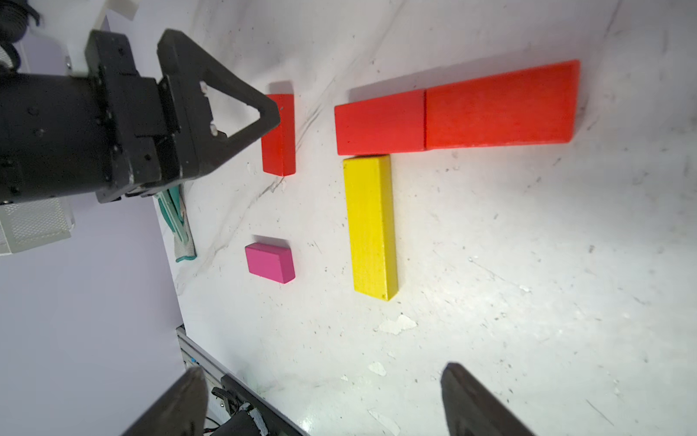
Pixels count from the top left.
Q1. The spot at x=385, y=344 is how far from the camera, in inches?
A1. 9.0

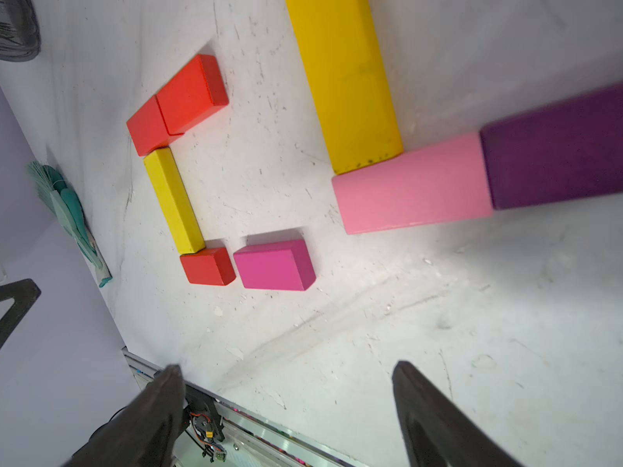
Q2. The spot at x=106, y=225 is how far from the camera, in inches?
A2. 15.0

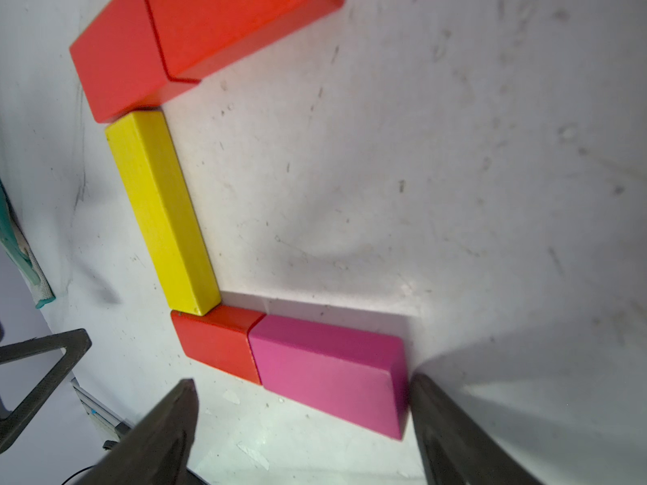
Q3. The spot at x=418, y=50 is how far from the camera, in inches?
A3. 2.6

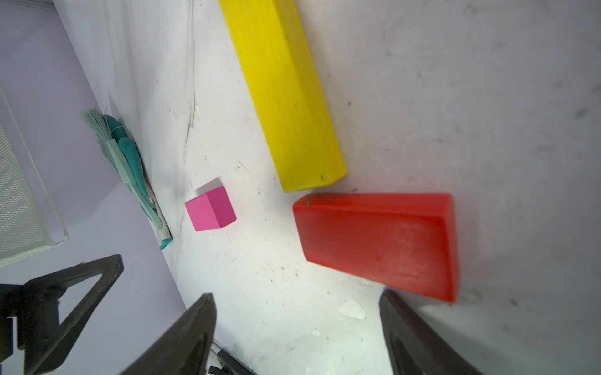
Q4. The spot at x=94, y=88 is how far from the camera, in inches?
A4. 16.4

